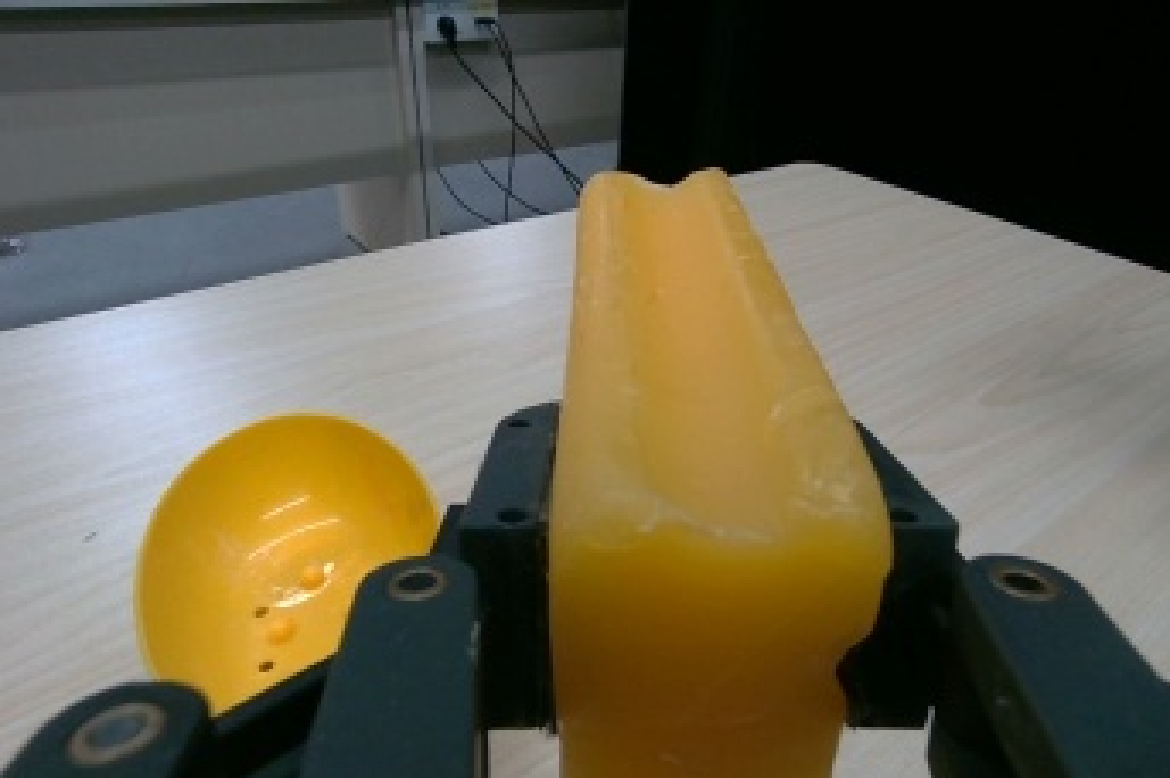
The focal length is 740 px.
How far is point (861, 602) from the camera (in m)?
0.068
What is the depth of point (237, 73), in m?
1.351
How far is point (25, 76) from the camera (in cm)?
117.2
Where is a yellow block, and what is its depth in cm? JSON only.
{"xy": [718, 503], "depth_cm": 6.9}
